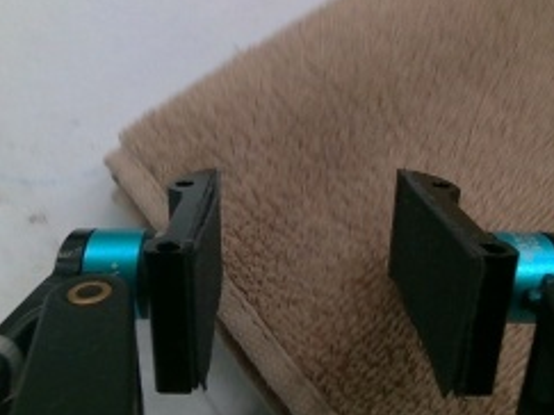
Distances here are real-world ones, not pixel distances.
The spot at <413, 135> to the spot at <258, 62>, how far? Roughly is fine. ~5 centimeters.
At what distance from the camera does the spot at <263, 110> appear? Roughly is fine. ~14 centimeters.
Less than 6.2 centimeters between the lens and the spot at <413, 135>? No.
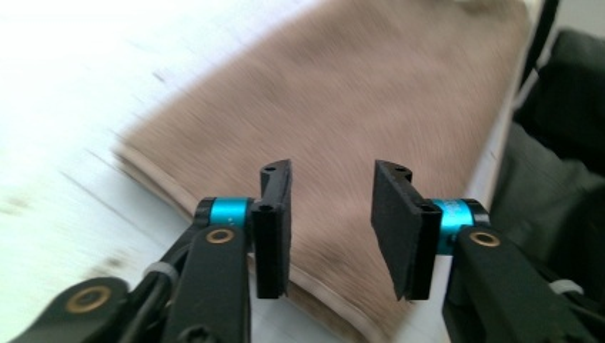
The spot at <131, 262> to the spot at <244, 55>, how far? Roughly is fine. ~17 centimeters.
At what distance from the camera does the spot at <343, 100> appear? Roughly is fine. ~25 centimeters.
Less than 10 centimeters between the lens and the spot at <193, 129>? No.
